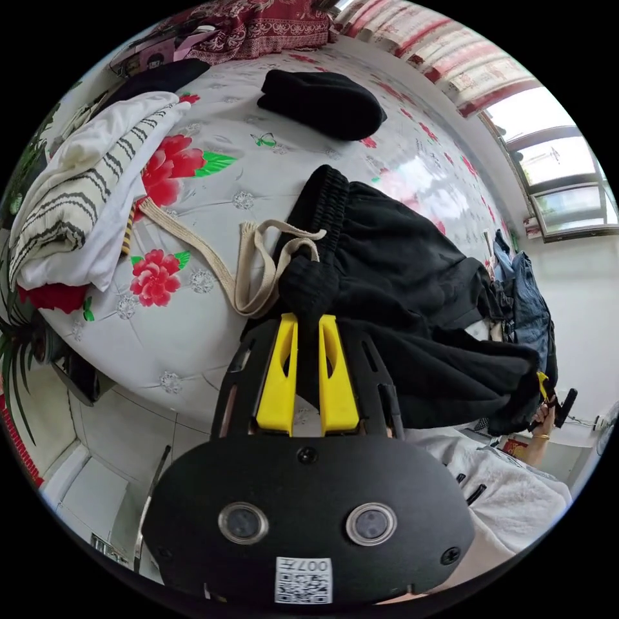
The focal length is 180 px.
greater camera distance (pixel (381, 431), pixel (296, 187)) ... pixel (296, 187)
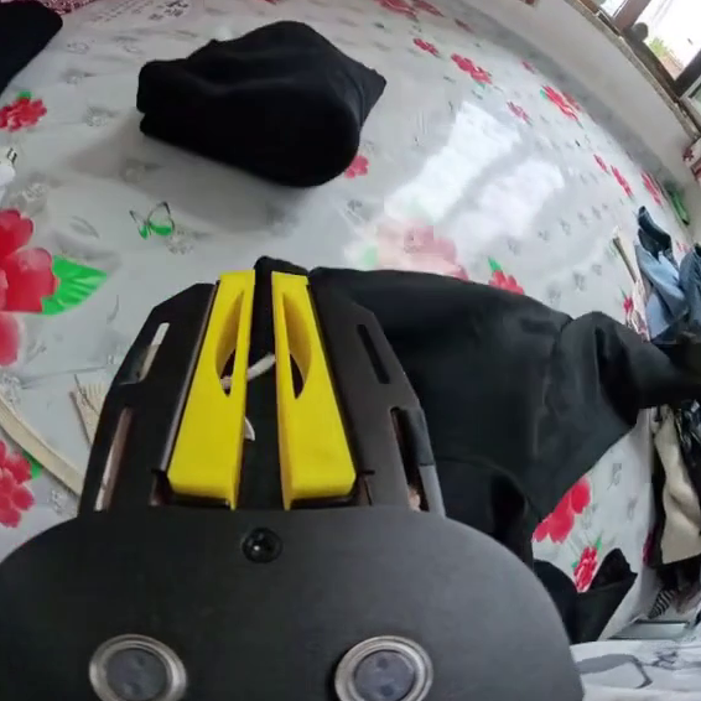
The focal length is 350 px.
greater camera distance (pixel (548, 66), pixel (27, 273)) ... pixel (548, 66)
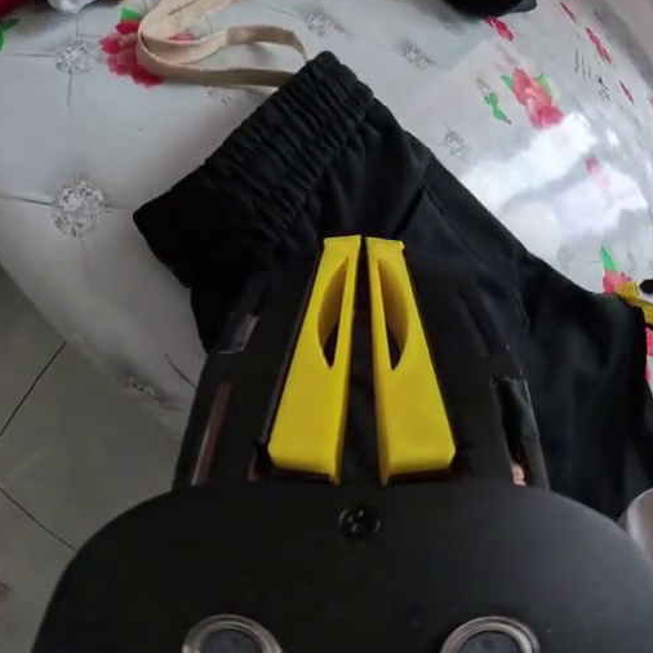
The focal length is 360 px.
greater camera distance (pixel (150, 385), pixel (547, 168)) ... pixel (547, 168)
